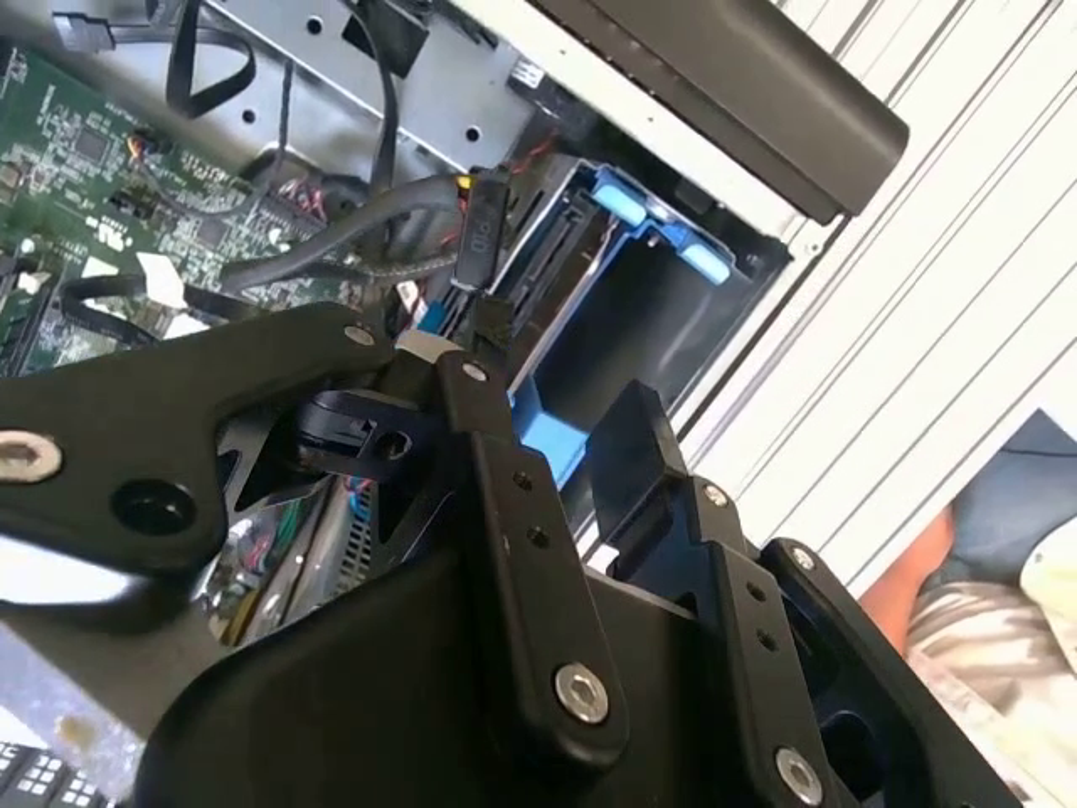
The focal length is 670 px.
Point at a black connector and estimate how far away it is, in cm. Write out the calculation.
Position in the image: (84, 34)
Edges: (59, 33), (111, 33)
Apparent size = 111 - 59 = 52 px
Physical size: about 2.0 cm
Distance from the camera = focal length * physical size / apparent size = 670 * 2.0 / 52 = 25.8 cm
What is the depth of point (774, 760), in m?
0.07
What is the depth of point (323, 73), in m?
0.22
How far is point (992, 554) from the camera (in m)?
0.70
